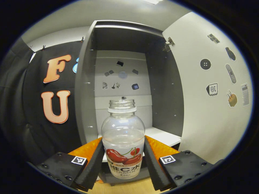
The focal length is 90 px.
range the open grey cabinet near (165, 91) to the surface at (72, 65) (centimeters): 77.0
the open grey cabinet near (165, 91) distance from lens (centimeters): 41.7
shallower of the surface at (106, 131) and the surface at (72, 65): surface at (106, 131)
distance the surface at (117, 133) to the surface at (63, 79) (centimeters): 74.6
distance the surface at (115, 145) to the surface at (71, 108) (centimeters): 62.9
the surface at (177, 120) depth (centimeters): 32.6
